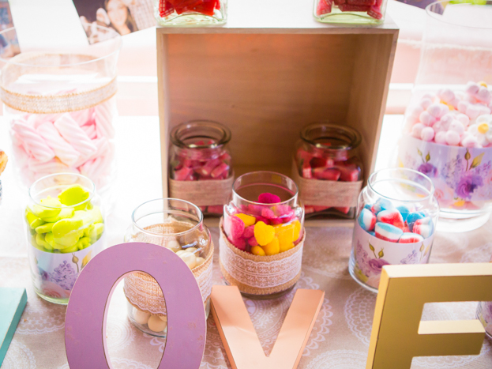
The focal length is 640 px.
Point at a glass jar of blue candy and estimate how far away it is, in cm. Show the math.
Position in the image: (393, 224)
Edge pixels: (365, 287), (417, 171)
Apparent size = √((417 - 365)² + (287 - 171)²) = 127 px
True size ≈ 13.3 cm
Depth = focal length · true size / apparent size = 640 · 13.3 / 127 = 67.0 cm
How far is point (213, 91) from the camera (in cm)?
87.0
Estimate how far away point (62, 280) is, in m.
0.662
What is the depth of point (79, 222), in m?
0.640
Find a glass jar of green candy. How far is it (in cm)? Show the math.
Position in the image: (61, 231)
Edge pixels: (54, 303), (69, 173)
Apparent size = √((69 - 54)² + (303 - 173)²) = 131 px
True size ≈ 13.2 cm
Depth = focal length · true size / apparent size = 640 · 13.2 / 131 = 64.5 cm
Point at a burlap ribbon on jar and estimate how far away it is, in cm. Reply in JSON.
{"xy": [55, 99], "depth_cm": 74.3}
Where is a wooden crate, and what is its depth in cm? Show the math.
Position in the image: (273, 80)
Edge pixels: (159, 84), (389, 75)
Apparent size = √((389 - 159)² + (84 - 75)²) = 230 px
True size ≈ 30.4 cm
Depth = focal length · true size / apparent size = 640 · 30.4 / 230 = 84.6 cm
